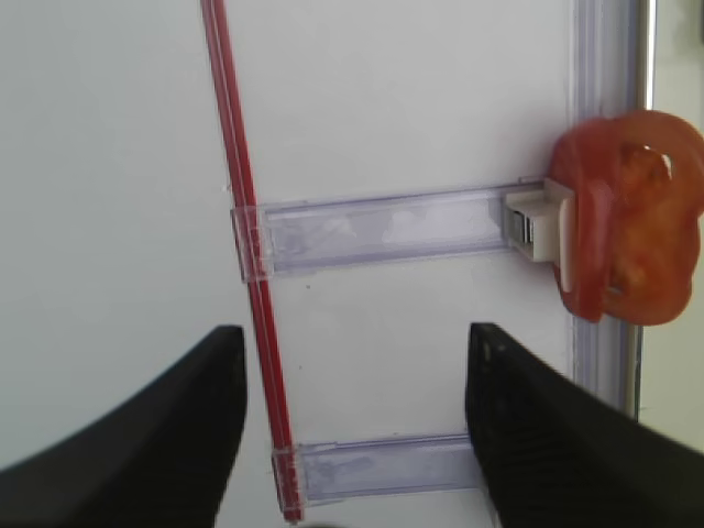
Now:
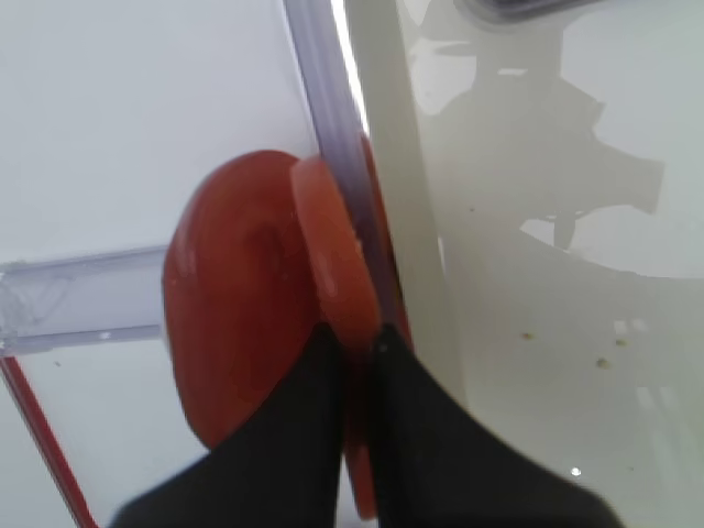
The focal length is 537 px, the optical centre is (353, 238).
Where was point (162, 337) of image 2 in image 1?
[412, 261]
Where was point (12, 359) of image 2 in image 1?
[264, 283]
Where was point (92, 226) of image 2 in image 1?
[383, 173]
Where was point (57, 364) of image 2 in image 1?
[308, 287]
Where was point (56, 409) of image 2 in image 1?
[291, 328]
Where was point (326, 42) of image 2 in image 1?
[598, 60]
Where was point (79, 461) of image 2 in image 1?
[296, 375]
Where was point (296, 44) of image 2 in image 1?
[579, 59]
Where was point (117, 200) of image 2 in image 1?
[411, 155]
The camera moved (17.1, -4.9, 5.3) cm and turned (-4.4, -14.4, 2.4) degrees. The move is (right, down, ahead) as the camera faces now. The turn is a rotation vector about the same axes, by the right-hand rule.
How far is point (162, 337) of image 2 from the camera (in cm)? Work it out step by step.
In image 1: (412, 261)
Lens distortion: small
Without the rotation = (412, 261) rotated by (4.4, 14.4, -2.4) degrees = (556, 214)
Disparity in x = 556 − 162 = 394 px
Pixels from centre = 556 − 353 = 203 px
Depth = (focal length × move right − pixels from centre × move ahead) / disparity = (537 × 17.1 − 203 × 5.3) / 394 = (9182.7 − 1075.9) / 394 = 8106.8 / 394 = 20.6 cm
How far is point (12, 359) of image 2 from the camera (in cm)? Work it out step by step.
In image 1: (264, 283)
Lens distortion: small
Without the rotation = (264, 283) rotated by (4.4, 14.4, -2.4) degrees = (401, 242)
Disparity in x = 401 − 12 = 389 px
Pixels from centre = 401 − 353 = 48 px
Depth = (focal length × move right − pixels from centre × move ahead) / disparity = (537 × 17.1 − 48 × 5.3) / 389 = (9182.7 − 254.4) / 389 = 8928.3 / 389 = 23.0 cm
